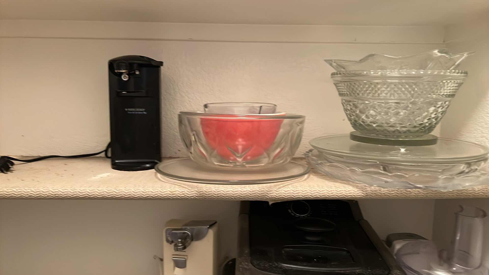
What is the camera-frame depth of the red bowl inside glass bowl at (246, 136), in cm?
56.6
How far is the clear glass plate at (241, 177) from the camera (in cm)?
58.9
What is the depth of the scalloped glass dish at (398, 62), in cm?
64.7
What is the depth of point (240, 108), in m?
0.706
